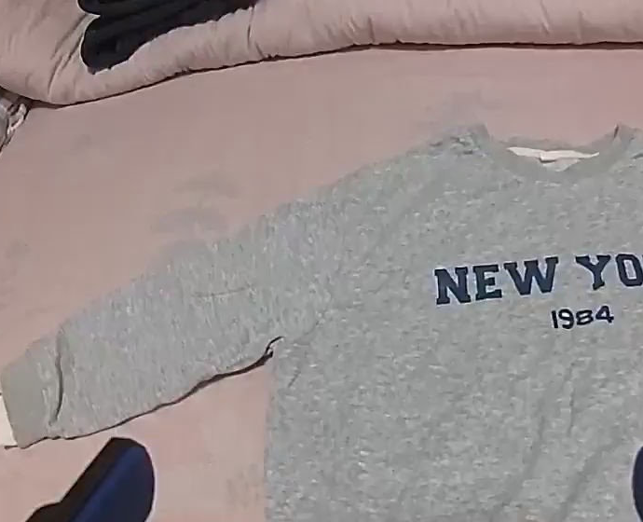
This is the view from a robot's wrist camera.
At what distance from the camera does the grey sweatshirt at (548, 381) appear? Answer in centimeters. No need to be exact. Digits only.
34
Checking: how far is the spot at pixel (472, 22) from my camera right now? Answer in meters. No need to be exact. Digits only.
0.58
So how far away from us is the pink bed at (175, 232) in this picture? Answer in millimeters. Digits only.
505
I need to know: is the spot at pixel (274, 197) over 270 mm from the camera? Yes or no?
Yes
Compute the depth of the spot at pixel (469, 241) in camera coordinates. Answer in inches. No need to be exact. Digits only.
17
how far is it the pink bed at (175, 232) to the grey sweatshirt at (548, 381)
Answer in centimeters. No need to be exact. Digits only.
33
